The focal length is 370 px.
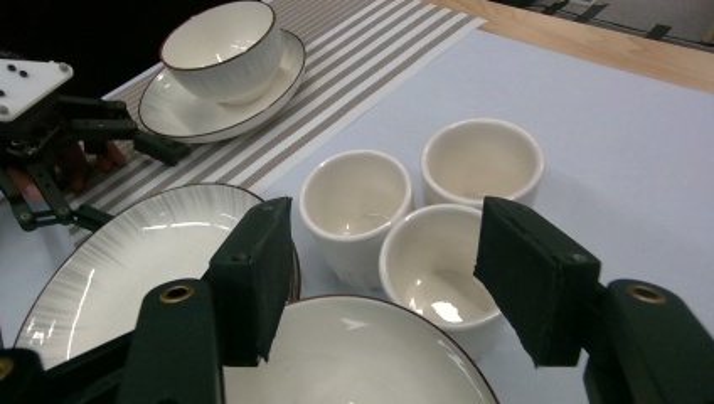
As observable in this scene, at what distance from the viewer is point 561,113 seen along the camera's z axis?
0.29 metres

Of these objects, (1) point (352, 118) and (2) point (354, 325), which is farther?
(1) point (352, 118)

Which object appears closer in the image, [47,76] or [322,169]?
[322,169]

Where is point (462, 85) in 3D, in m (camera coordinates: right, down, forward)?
(0.099, -0.108, 0.338)

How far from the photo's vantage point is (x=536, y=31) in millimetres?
399

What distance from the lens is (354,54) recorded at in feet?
1.33

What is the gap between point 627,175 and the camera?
0.815 feet

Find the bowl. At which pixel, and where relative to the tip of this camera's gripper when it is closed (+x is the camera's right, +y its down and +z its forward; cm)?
[354,354], offset (-0.9, 5.9, 4.4)

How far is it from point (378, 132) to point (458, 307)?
0.17 m

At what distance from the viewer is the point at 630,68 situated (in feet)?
1.10

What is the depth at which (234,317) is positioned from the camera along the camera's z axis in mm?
71

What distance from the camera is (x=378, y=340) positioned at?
150mm

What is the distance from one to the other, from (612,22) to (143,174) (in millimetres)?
1755

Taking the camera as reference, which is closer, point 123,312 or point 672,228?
point 672,228

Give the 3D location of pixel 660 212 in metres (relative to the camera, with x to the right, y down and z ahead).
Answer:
(0.192, 0.007, 0.229)

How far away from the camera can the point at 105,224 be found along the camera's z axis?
0.876 ft

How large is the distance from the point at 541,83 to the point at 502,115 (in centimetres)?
5.3

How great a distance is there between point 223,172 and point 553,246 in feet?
1.01
